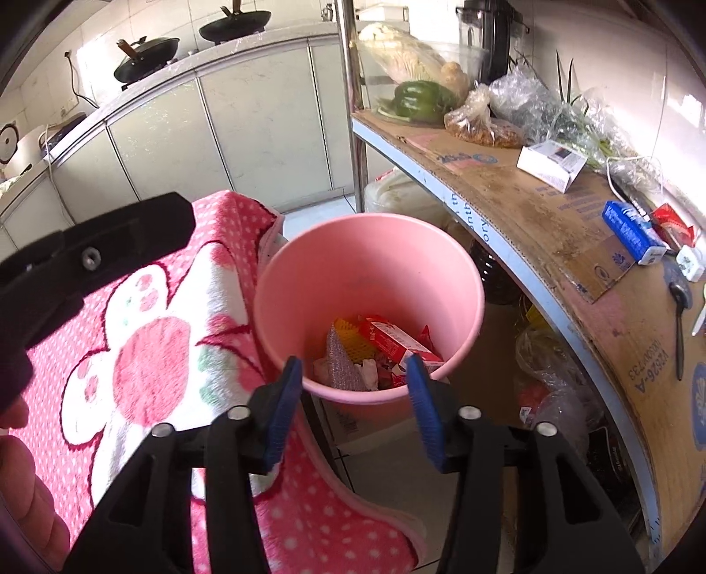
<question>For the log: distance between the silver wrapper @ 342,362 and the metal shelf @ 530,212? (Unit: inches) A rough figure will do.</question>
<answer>I'd say 11in.</answer>
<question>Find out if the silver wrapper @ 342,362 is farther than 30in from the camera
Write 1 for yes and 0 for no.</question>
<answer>0</answer>
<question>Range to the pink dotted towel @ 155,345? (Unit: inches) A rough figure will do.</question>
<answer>The camera is 8in from the pink dotted towel @ 155,345.</answer>
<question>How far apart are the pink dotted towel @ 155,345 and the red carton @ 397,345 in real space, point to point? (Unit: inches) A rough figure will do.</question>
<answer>~11in</answer>
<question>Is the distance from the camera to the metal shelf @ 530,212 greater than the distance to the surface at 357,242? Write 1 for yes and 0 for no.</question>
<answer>0</answer>
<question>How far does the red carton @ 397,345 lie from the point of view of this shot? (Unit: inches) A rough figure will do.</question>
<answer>Approximately 14in.</answer>
